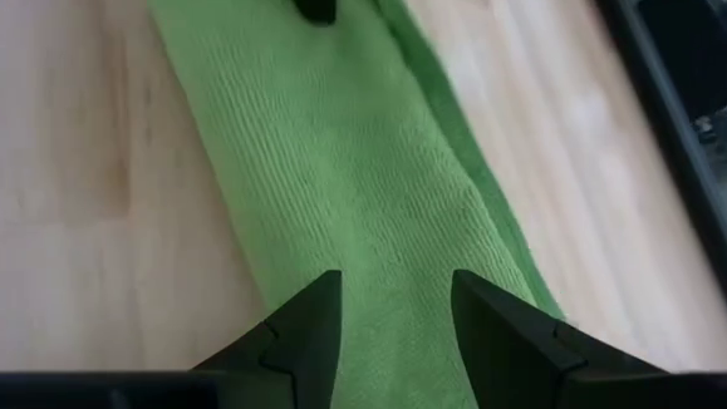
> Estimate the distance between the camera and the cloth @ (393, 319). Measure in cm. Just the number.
13.5
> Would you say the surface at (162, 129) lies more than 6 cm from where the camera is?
yes
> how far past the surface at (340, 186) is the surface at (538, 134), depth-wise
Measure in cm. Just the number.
11.2
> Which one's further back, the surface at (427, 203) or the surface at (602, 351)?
surface at (427, 203)
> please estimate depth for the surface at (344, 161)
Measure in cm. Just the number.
15.0
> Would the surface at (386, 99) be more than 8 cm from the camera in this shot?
yes
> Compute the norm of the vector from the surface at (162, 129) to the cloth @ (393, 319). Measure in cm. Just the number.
10.4
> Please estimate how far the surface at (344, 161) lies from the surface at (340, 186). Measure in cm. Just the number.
1.0
